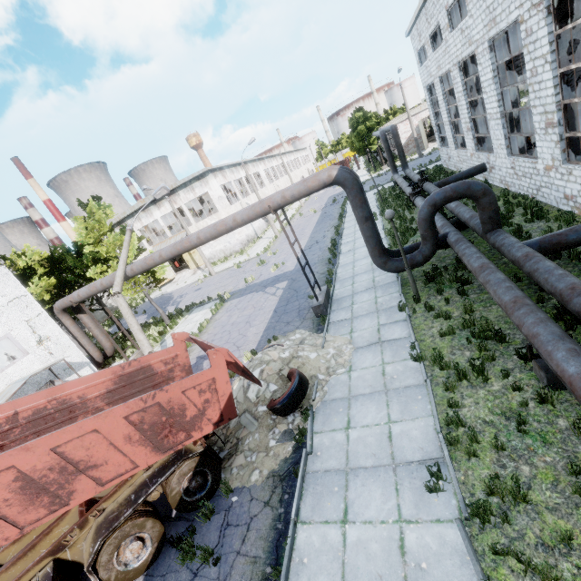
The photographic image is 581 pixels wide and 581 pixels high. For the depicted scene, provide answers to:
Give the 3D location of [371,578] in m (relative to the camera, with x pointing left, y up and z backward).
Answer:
(-1.27, -4.52, -4.55)

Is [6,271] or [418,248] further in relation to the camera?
[6,271]

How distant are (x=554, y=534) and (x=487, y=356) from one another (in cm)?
353

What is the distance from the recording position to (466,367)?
714 cm

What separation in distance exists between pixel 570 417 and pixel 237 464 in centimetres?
723

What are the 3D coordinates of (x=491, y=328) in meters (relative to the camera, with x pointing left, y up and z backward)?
(-5.42, -1.02, -7.83)

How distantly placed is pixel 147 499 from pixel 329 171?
1064 cm

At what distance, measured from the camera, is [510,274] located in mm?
9430

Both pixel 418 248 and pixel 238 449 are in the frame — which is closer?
pixel 238 449

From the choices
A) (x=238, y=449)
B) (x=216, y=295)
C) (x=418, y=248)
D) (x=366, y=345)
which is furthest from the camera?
(x=216, y=295)

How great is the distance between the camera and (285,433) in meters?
7.71

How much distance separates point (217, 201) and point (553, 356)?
111ft

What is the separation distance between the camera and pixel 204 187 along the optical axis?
33.6 m

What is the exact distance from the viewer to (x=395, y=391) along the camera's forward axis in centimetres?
745

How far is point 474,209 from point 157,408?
16.4 m

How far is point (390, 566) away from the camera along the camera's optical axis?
4.57 m

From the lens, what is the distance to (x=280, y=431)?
7.89m

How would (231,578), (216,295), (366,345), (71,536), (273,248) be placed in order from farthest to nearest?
1. (273,248)
2. (216,295)
3. (366,345)
4. (71,536)
5. (231,578)

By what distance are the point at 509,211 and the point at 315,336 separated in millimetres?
10562

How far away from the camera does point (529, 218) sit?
11.6 meters

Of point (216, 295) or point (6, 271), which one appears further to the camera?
point (216, 295)

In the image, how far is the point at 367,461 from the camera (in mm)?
6195

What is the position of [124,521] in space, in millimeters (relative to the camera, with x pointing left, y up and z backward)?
(3435, -4791, -6023)
